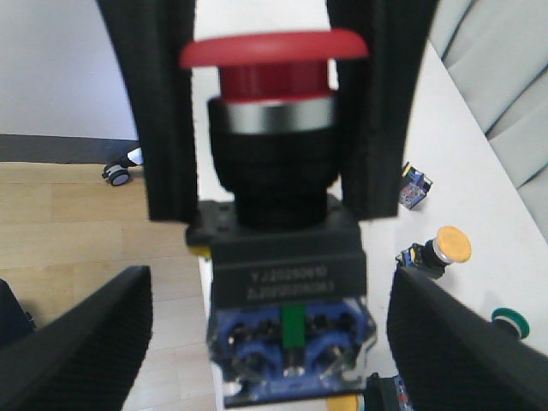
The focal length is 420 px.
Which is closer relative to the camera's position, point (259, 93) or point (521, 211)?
point (259, 93)

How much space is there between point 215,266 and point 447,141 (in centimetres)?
55.6

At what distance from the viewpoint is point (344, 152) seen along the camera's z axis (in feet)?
0.33

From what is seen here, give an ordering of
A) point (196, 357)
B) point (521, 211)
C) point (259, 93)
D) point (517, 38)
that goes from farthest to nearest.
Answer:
1. point (196, 357)
2. point (521, 211)
3. point (517, 38)
4. point (259, 93)

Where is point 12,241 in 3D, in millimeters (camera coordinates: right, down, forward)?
(-652, 114, 1070)

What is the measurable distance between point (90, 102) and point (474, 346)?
1.10 metres

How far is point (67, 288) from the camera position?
1.06 m

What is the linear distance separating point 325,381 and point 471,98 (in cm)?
61.8

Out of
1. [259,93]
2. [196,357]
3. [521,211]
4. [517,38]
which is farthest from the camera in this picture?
[196,357]

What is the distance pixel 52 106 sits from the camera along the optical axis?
3.334 feet

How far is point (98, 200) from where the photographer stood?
1208 millimetres

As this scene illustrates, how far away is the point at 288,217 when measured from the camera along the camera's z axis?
9.8 cm

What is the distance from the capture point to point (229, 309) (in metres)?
0.10

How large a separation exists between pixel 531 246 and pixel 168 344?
849 millimetres

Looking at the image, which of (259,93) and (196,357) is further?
(196,357)

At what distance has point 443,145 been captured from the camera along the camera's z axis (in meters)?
0.57

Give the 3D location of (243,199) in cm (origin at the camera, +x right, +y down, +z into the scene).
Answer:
(-0.7, 0.1, 10.1)

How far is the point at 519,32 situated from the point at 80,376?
0.63 m

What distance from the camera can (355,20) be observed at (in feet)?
0.31

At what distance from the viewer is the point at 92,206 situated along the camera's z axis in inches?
46.90

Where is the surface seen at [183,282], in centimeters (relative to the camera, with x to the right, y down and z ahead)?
(-24.3, 24.2, 116.9)

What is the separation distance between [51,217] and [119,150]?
256 millimetres

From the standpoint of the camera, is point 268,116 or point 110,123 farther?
point 110,123
